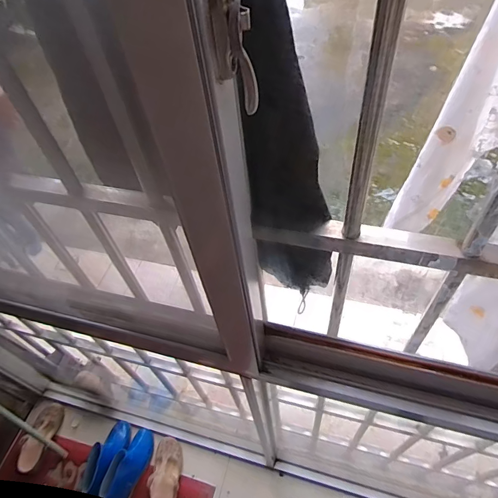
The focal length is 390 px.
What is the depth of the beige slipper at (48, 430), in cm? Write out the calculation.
Opposite edges: (59, 403), (18, 472)
Real size across the line of sight ~ 28.4 cm
Size in pixels = sqrt((59 - 18)**2 + (472 - 403)**2) = 80 px
Distance from the camera = focal length * real size / size in pixels = 390 * 28.4 / 80 = 138.4 cm
